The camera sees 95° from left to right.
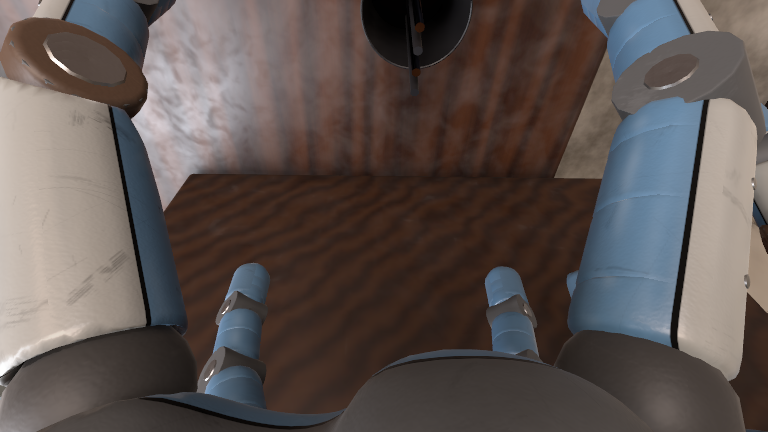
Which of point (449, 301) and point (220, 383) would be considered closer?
point (220, 383)

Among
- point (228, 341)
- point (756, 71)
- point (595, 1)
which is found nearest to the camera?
point (595, 1)

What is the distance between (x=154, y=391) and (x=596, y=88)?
5.834ft

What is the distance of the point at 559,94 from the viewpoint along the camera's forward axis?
510 mm

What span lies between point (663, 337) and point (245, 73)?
21.21 inches

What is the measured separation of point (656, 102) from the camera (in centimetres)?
6.8

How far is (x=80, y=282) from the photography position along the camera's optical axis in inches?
1.95

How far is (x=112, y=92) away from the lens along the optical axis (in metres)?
0.07

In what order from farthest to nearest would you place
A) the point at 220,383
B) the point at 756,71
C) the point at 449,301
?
1. the point at 756,71
2. the point at 449,301
3. the point at 220,383

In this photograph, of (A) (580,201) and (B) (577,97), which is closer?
(B) (577,97)

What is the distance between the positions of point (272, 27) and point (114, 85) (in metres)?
0.44

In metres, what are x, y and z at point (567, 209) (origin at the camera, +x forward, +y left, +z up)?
(0.536, -0.278, 0.010)

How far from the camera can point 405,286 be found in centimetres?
42.2

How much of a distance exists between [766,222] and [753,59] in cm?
191.0

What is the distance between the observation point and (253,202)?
1.752 feet

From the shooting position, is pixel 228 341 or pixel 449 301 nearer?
pixel 228 341

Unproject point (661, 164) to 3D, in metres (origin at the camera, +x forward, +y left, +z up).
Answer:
(0.061, -0.048, 0.009)

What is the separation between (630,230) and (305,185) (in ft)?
1.77

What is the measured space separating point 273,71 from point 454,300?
0.39 m

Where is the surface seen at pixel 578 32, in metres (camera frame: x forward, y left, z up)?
(0.456, -0.251, 0.237)

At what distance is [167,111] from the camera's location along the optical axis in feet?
1.72

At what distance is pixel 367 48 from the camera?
467 mm

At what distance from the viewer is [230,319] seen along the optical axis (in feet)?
0.58
